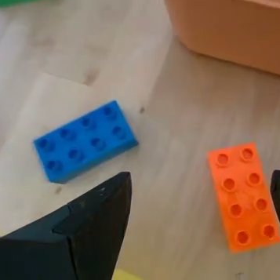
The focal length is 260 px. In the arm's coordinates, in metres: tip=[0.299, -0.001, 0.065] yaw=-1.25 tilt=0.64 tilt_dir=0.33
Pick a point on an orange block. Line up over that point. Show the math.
Orange block: pixel (242, 197)
Going straight down, the gripper lands at: (192, 198)
Offset right in the picture: about 0.029 m
Offset up in the picture: about 0.000 m
Picture right, in the arm's axes = (cos(yaw), sin(yaw)) = (cos(-1.25), sin(-1.25)) = (0.315, -0.949)
Picture up, in the arm's axes = (-sin(yaw), cos(yaw)) = (0.949, 0.315)
Move = offset right * picture right + offset up * picture up = 0.029 * (0.315, -0.949) + 0.000 * (0.949, 0.315) = (0.009, -0.028) m
New position = tip + move = (0.299, -0.001) + (0.009, -0.028) = (0.308, -0.029) m
Length of the move = sqrt(0.009^2 + (-0.028)^2) = 0.029 m
Lined up already (within 0.02 m)? 0.029 >= 0.02, so no
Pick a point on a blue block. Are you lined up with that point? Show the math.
Blue block: pixel (84, 140)
Going straight down, the gripper lands at: (192, 198)
Offset right in the picture: about -0.073 m
Offset up in the picture: about 0.036 m
Picture right, in the arm's axes = (cos(yaw), sin(yaw)) = (cos(-1.25), sin(-1.25)) = (0.315, -0.949)
Picture up, in the arm's axes = (-sin(yaw), cos(yaw)) = (0.949, 0.315)
Move = offset right * picture right + offset up * picture up = -0.073 * (0.315, -0.949) + 0.036 * (0.949, 0.315) = (0.011, 0.081) m
New position = tip + move = (0.299, -0.001) + (0.011, 0.081) = (0.310, 0.080) m
Length of the move = sqrt(0.011^2 + 0.081^2) = 0.082 m
Lined up (within 0.02 m)? 0.082 >= 0.02, so no
